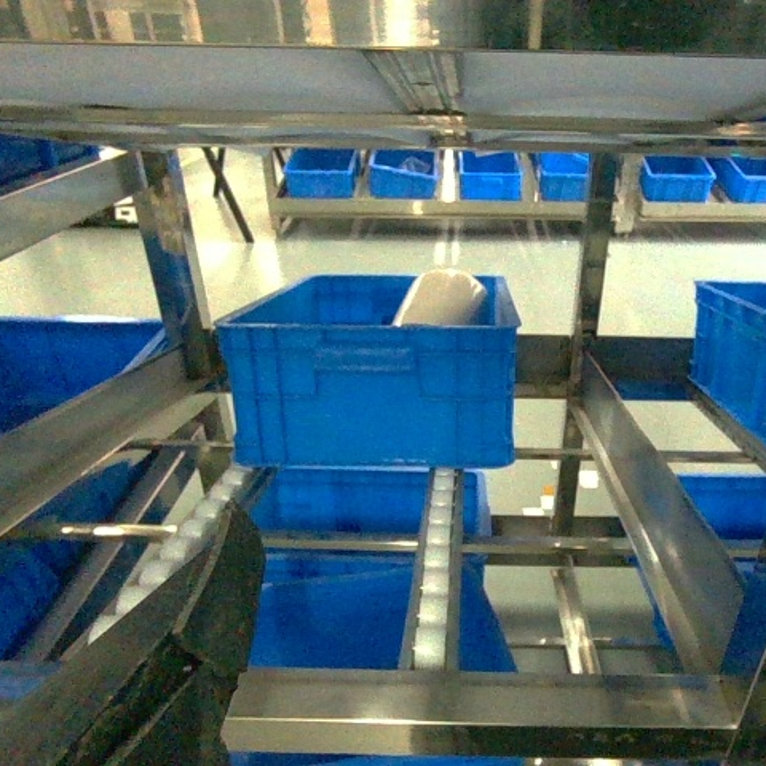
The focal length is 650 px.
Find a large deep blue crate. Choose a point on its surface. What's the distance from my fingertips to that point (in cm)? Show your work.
Where the fingertips would meet: at (537, 544), depth ≈ 10.0 cm
Large deep blue crate: at (334, 386), depth ≈ 68.0 cm
Forward = object depth - fingertip depth = 68.0 - 10.0 = 58.0 cm
Right of the fingertips ≈ -16.3 cm
Down from the fingertips ≈ -3.4 cm
Distance = sqrt(forward^2 + right^2 + down^2) = sqrt(58.0^2 + (-16.3)^2 + (-3.4)^2) = 60.3 cm
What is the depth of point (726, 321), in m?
0.929
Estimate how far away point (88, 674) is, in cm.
7.1
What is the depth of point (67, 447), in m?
0.762
